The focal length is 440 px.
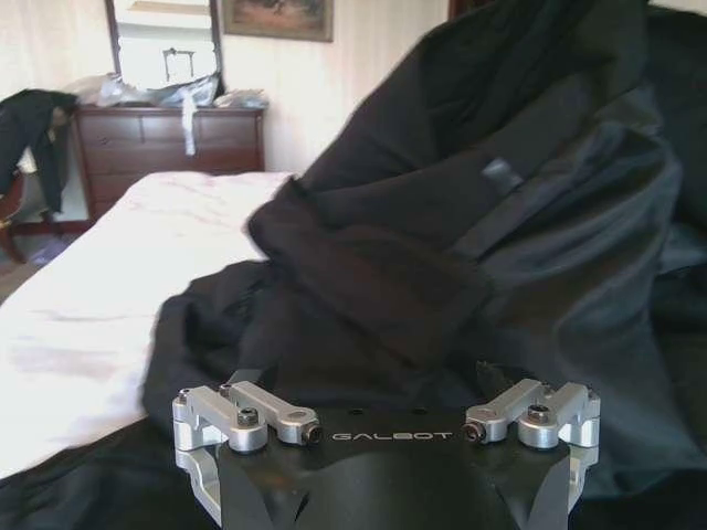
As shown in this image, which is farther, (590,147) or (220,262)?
(220,262)

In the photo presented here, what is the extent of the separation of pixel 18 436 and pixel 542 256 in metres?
0.355

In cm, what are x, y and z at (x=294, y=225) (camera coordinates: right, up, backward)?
(-3.8, 2.8, -26.9)

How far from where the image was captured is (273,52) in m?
3.225

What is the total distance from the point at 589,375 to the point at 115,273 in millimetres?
585

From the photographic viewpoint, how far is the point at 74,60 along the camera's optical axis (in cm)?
288.5

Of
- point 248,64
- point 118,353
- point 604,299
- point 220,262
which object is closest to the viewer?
point 604,299

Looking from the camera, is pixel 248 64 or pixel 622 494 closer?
pixel 622 494

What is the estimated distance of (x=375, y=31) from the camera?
11.101 feet

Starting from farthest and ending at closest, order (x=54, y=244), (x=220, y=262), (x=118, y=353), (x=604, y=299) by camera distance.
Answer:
1. (x=54, y=244)
2. (x=220, y=262)
3. (x=118, y=353)
4. (x=604, y=299)

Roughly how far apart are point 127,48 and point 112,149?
2.515ft

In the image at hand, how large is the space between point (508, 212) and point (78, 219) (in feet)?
11.049

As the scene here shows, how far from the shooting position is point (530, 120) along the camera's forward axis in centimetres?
25.6

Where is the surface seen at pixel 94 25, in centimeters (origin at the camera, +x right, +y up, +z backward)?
(-173.3, 162.4, -285.4)

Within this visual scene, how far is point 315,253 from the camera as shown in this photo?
261mm

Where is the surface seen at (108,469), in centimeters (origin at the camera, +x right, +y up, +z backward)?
(-13.0, -10.5, -22.7)

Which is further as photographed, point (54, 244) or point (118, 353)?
point (54, 244)

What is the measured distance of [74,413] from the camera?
315 millimetres

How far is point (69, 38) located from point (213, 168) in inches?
49.72

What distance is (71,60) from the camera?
2.880 metres

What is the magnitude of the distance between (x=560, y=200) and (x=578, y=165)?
0.021 metres

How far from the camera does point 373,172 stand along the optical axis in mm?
298

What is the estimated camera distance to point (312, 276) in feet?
0.849
